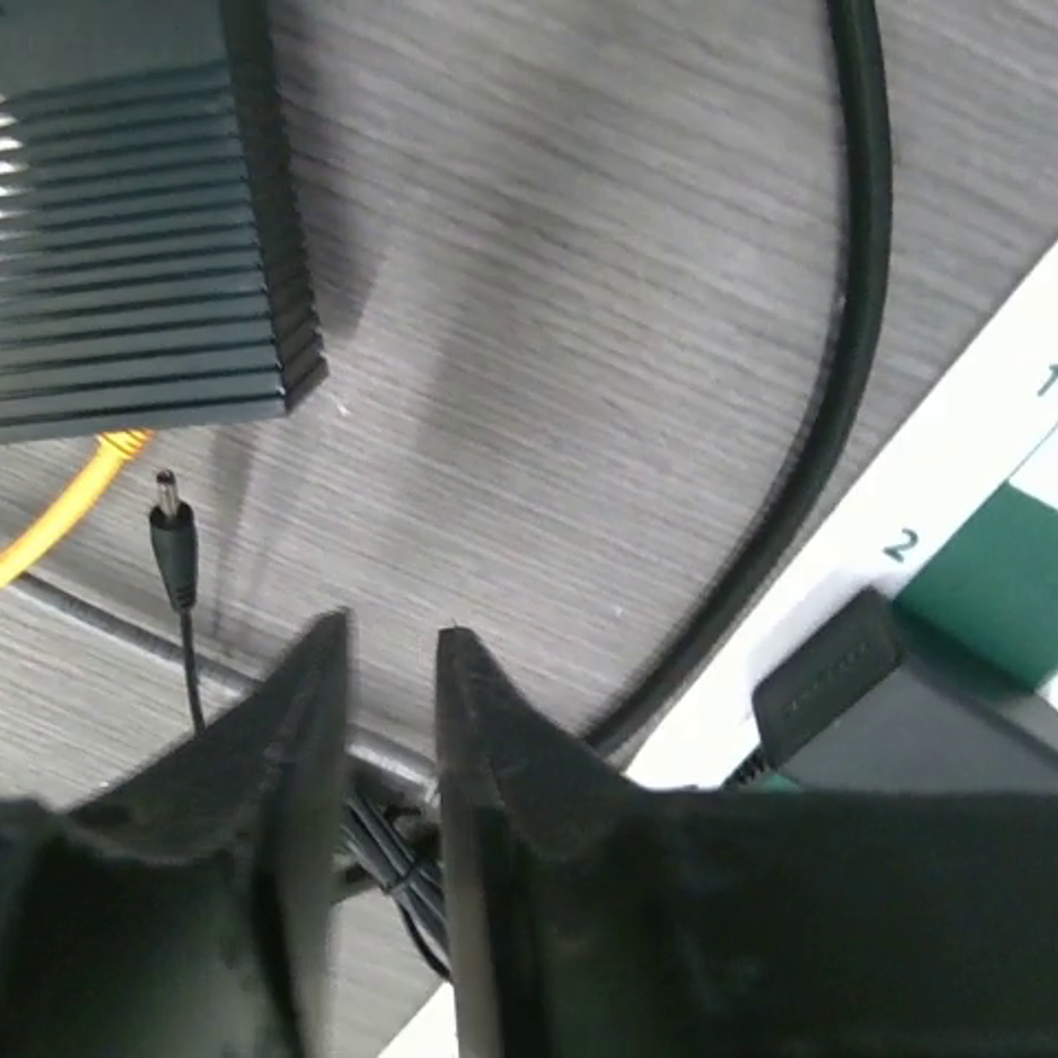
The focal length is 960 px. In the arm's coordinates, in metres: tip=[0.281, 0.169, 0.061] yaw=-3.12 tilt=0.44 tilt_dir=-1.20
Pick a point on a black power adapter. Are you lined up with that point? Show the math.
Black power adapter: at (51, 133)
Where the gripper would land: (429, 504)
Error right in the image ≈ -0.050 m
Error up in the image ≈ 0.072 m
Image right, in the arm's axes = (cos(yaw), sin(yaw)) = (cos(-3.12), sin(-3.12)) = (-1.000, -0.022)
Image up, in the arm's axes = (-sin(yaw), cos(yaw)) = (0.022, -1.000)
Move = error right × image right + error up × image up = -0.050 × (-1.000, -0.022) + 0.072 × (0.022, -1.000) = (0.052, -0.071) m
New position = tip + move = (0.281, 0.169) + (0.052, -0.071) = (0.333, 0.098) m
Length of the move = √(0.052² + (-0.071)²) = 0.088 m
Lined up (within 0.02 m)? 0.088 ≥ 0.02, so no
